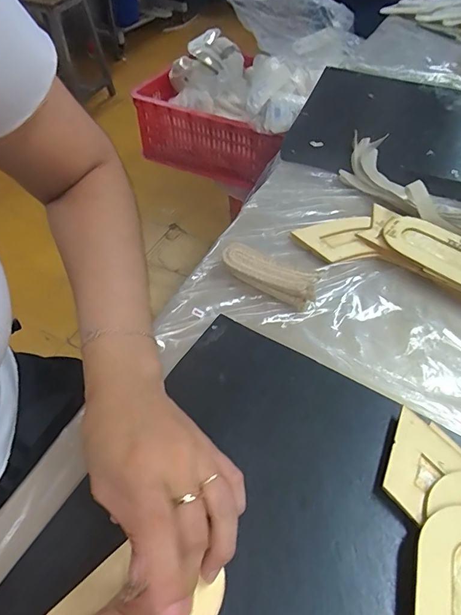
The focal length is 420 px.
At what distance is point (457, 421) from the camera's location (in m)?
0.337

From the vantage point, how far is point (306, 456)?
0.981ft

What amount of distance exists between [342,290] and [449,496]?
21.5 centimetres

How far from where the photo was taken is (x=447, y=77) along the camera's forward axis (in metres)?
0.739

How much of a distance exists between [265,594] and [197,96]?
1098mm

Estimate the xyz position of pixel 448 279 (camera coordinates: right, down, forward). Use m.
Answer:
(0.223, -0.029, 0.422)

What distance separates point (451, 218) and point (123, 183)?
36.3 centimetres

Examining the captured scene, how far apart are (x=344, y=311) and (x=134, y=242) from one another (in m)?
0.211

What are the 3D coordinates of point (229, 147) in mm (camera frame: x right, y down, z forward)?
(-1, -415, 1088)

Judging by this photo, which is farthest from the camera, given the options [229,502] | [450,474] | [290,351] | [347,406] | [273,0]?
[273,0]

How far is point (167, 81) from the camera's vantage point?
122.4 cm

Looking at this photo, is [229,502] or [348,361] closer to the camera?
[229,502]

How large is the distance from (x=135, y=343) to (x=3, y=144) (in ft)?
0.555

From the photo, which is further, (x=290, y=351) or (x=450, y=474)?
(x=290, y=351)

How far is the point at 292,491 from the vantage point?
0.283 meters

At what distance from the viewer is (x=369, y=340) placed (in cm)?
39.5

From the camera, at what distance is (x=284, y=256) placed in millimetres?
460

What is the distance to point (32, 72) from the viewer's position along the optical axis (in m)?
0.244

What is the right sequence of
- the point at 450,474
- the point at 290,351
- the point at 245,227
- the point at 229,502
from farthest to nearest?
1. the point at 245,227
2. the point at 290,351
3. the point at 450,474
4. the point at 229,502

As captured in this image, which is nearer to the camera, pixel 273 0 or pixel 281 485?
pixel 281 485

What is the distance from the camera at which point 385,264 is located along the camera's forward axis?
1.507 ft

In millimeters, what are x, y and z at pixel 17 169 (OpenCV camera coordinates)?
(-158, -102, 316)

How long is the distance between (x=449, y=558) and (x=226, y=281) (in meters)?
0.296
